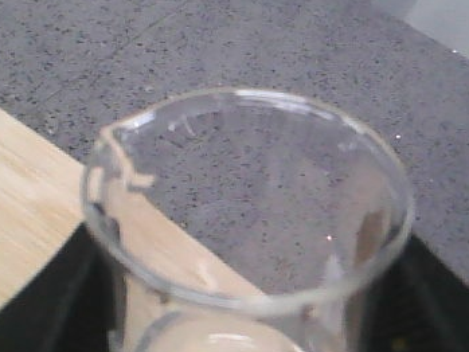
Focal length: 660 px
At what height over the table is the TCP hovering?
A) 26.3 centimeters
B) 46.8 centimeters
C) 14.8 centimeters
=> C)
